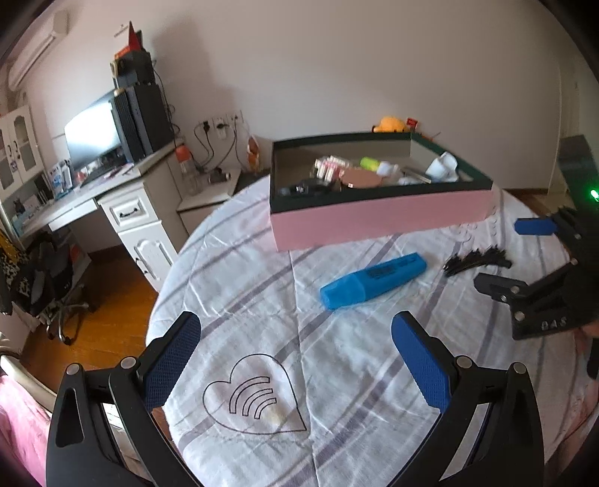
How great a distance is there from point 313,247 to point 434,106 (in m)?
1.512

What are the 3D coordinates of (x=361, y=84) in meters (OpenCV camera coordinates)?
(0.377, -0.898, 1.016)

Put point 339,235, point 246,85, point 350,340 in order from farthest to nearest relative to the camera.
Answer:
point 246,85
point 339,235
point 350,340

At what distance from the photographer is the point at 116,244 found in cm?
154.3

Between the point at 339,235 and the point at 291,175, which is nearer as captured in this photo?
the point at 339,235

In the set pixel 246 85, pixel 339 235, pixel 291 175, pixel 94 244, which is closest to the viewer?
pixel 339 235

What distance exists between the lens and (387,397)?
4.37 inches

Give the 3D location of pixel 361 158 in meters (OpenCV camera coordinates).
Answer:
(0.130, -0.166, 0.402)

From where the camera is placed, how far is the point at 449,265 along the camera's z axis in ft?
0.585

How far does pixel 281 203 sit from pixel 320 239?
0.054 m

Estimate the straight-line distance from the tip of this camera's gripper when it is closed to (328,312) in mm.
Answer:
51

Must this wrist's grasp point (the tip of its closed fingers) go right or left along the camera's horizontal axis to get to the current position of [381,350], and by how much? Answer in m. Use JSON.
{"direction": "right", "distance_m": 0.060}

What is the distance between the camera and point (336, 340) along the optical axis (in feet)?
0.495

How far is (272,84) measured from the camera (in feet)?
3.281

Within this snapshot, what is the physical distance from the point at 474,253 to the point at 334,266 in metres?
0.148

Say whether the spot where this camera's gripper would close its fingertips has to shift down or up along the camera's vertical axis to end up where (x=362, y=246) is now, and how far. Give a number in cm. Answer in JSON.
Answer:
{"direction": "up", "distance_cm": 3.5}

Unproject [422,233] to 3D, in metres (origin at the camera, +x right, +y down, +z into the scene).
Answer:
(0.143, -0.014, 0.226)

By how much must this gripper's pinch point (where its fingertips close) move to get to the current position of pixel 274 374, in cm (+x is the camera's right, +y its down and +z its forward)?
(-1.2, 5.0, 0.5)

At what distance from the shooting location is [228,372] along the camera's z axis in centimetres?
13.8

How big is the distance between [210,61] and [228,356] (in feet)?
4.394

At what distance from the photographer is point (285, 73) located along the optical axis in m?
0.966

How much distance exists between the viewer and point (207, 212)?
103.3cm

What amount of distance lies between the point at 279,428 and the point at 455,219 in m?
0.272

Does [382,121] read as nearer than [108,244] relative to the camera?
Yes

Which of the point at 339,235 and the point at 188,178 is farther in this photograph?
the point at 188,178

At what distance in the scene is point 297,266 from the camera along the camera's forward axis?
215 millimetres

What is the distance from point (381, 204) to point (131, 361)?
22.3cm
